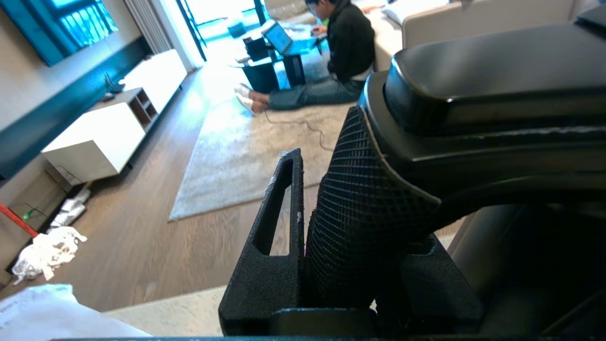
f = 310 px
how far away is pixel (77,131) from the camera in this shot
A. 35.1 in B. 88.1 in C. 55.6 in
B
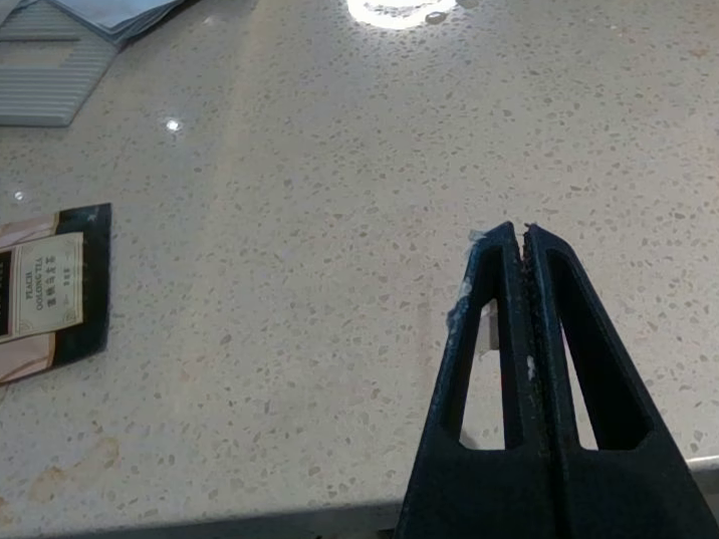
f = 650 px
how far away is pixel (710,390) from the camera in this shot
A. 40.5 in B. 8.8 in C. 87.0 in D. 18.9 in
B
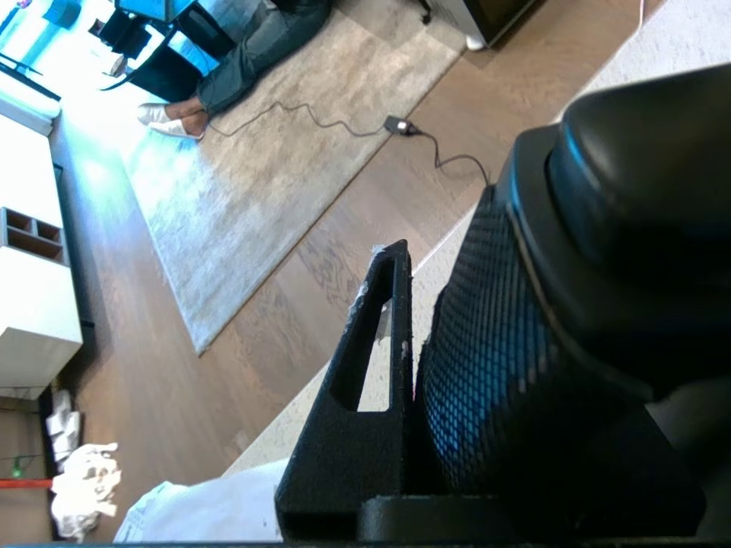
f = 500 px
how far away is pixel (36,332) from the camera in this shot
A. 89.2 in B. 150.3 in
A
